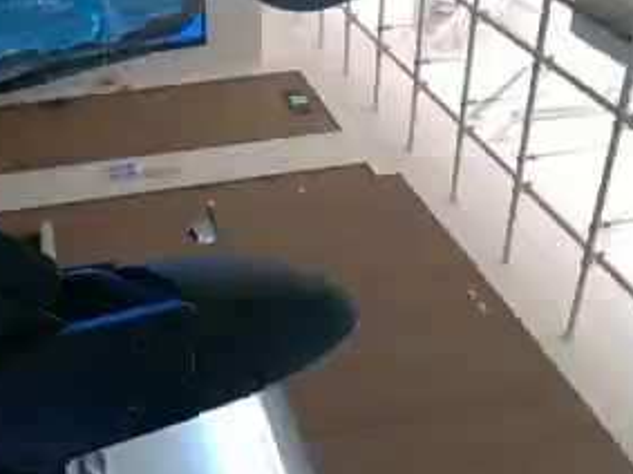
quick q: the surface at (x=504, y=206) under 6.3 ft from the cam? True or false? false
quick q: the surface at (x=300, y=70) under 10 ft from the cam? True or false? false
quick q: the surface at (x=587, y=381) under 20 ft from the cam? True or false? true
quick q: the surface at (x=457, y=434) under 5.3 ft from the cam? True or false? false
